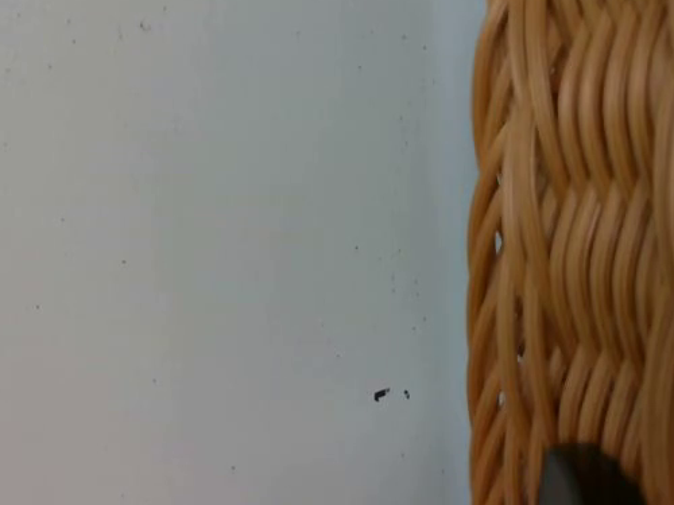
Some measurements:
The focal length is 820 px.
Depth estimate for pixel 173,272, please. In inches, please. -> Around 9.8 in.
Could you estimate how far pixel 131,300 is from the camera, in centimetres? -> Looks like 24.1 cm.
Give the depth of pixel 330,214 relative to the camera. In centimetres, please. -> I'd say 28.4 cm.
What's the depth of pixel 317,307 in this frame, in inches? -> Estimated at 11.0 in.
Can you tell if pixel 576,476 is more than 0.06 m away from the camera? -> yep
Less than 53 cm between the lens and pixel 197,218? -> yep
